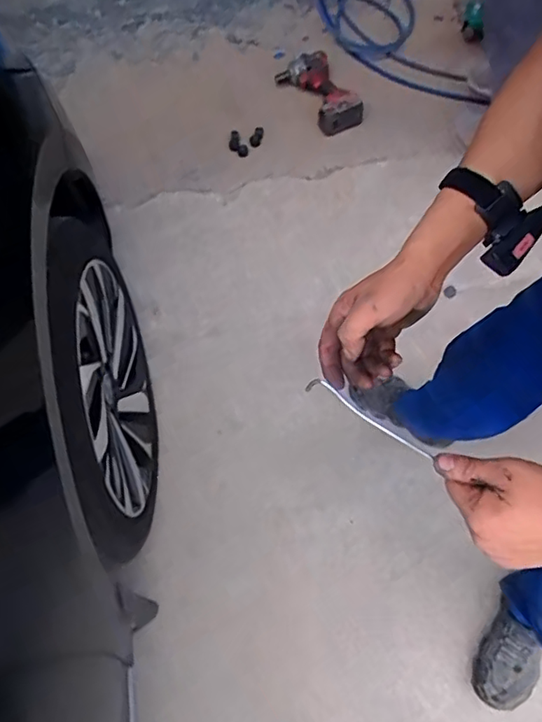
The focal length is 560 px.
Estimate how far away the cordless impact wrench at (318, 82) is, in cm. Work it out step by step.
Opposite edges: (293, 59), (347, 129)
Real span across the line of sight ≈ 25.5 cm
Apparent span = sqrt((347 - 293)^2 + (129 - 59)^2) = 88 px
Depth = focal length * real span / apparent span = 560 * 25.5 / 88 = 162.3 cm
